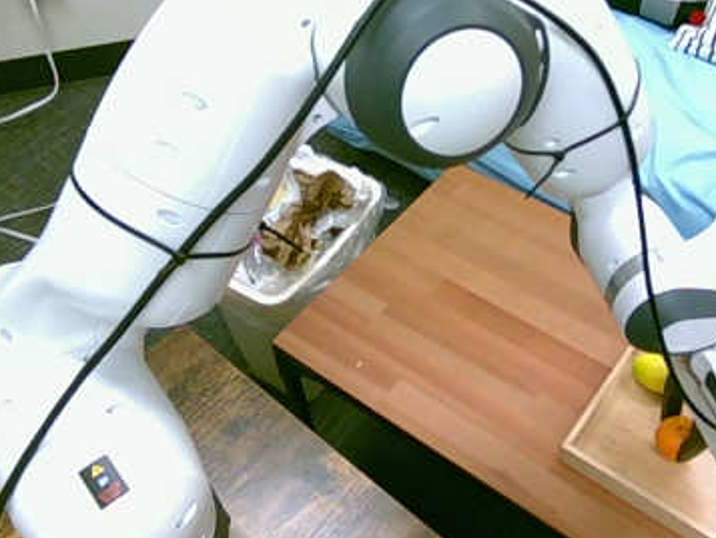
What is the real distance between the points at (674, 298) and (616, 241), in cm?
8.7
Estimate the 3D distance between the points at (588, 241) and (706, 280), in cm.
12.2
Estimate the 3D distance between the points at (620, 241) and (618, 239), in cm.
0.3
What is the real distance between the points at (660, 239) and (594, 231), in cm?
6.3
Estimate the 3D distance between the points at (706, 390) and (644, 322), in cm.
18.6
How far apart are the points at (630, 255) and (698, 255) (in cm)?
6.2
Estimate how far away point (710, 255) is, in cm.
73.8
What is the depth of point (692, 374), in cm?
89.4
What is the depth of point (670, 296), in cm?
72.5
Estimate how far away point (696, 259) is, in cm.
74.0
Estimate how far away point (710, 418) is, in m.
0.863
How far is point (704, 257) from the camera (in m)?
0.738
